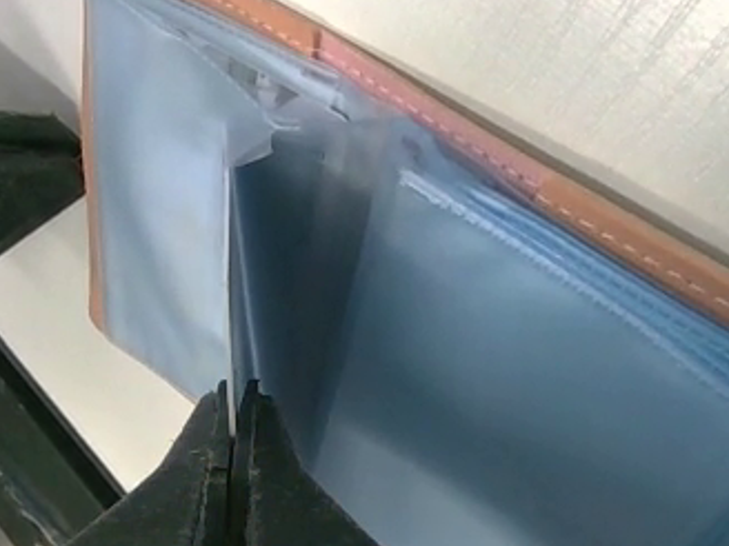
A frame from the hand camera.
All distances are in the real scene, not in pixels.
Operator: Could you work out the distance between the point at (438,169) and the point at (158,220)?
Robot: Estimated: 7.3 centimeters.
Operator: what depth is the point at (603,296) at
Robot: I'd estimate 11.2 centimeters.
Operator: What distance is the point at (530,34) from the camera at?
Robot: It's about 11.0 centimeters away.
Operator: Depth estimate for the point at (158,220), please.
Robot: Somewhere near 17.3 centimeters.
